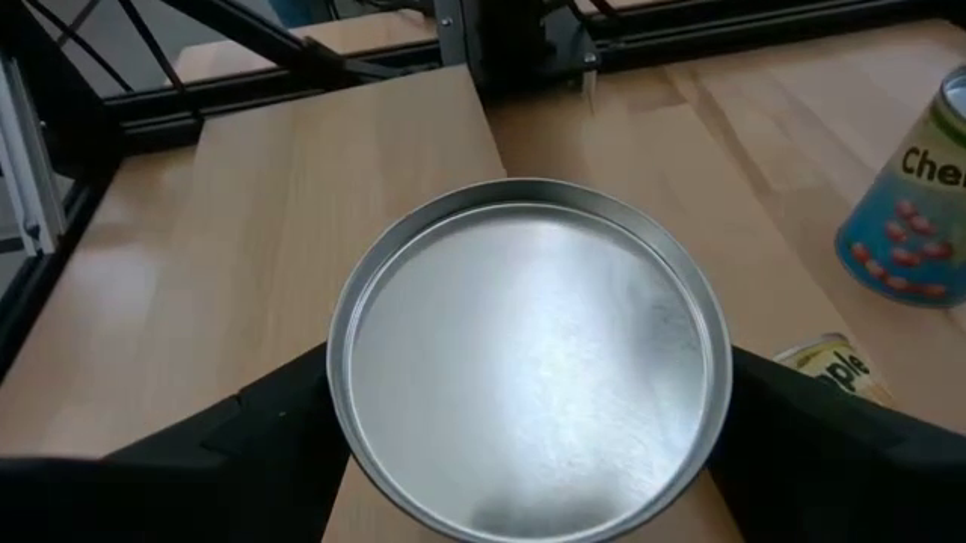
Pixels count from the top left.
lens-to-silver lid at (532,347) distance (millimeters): 89
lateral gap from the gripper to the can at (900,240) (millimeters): 190 to the right
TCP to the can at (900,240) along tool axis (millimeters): 128
